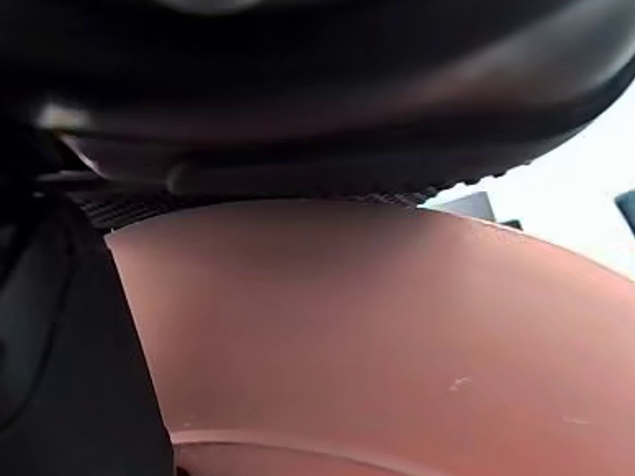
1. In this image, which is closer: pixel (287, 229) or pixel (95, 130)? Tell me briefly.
From the camera's viewpoint, the closer of pixel (287, 229) and pixel (95, 130) is pixel (95, 130).
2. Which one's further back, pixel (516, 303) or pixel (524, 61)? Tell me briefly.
Between pixel (516, 303) and pixel (524, 61), the object deeper in the scene is pixel (516, 303).
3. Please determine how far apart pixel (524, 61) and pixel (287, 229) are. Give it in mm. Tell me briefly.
Pixel (524, 61) and pixel (287, 229) sit about 44 mm from each other.
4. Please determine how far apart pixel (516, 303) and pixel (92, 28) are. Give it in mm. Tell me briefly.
Straight-line distance, pixel (516, 303) to pixel (92, 28): 74 mm.
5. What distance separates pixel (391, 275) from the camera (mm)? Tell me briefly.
Pixel (391, 275) lies at roughly 85 mm from the camera.
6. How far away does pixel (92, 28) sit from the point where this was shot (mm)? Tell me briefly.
The estimated depth of pixel (92, 28) from the camera is 46 mm.
